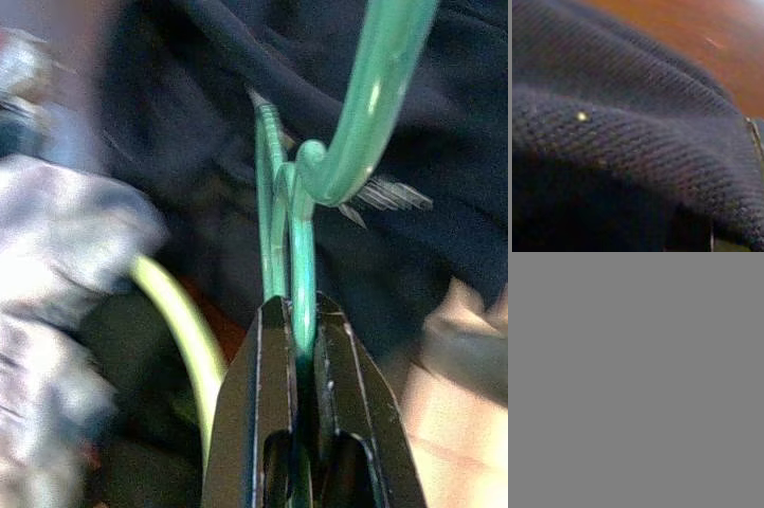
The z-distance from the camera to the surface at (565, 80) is 0.080 m.
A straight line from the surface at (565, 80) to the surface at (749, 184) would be 0.034 m long.
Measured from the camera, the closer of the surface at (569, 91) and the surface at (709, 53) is the surface at (569, 91).
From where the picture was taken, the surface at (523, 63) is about 0.080 m away.
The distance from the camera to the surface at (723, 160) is 0.067 m.
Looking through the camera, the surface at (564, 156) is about 0.065 m away.
